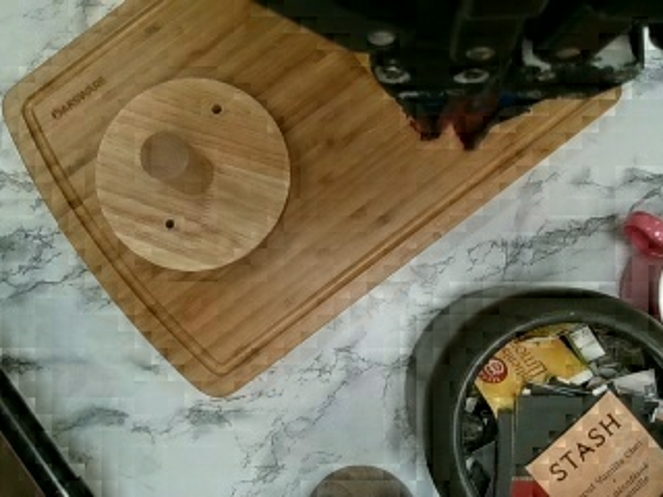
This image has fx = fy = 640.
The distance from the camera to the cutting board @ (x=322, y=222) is 48.7 centimeters.
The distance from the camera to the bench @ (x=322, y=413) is 49.9 centimeters.
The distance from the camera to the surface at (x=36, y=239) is 51.2 centimeters.
